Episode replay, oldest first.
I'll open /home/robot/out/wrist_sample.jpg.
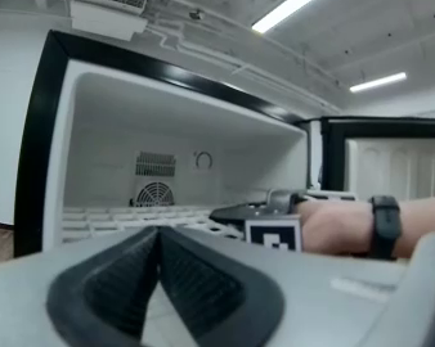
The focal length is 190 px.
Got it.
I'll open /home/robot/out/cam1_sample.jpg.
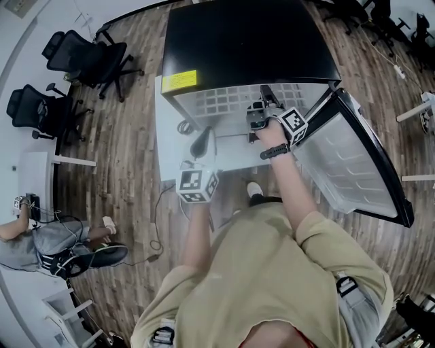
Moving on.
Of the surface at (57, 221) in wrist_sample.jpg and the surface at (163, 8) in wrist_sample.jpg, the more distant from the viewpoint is the surface at (163, 8) in wrist_sample.jpg.
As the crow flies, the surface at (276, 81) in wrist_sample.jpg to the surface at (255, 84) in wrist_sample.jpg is 0.40 metres.
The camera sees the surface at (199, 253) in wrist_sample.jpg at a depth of 0.09 metres.
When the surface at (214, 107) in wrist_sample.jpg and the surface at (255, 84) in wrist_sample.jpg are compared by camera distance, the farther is the surface at (255, 84) in wrist_sample.jpg.
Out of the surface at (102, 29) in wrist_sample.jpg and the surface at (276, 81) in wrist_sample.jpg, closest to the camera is the surface at (102, 29) in wrist_sample.jpg.
